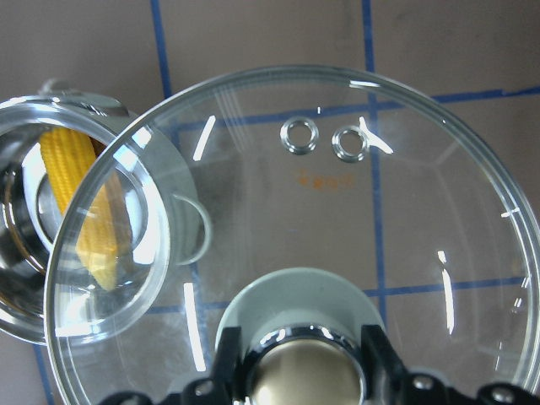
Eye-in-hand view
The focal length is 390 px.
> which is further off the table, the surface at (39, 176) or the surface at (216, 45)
surface at (39, 176)
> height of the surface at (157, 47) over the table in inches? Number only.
0.0
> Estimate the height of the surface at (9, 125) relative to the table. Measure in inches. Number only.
4.4
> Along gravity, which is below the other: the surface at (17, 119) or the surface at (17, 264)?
surface at (17, 264)
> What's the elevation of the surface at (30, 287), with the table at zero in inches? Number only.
3.2
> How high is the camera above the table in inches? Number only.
19.1
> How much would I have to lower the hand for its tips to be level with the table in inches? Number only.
13.4
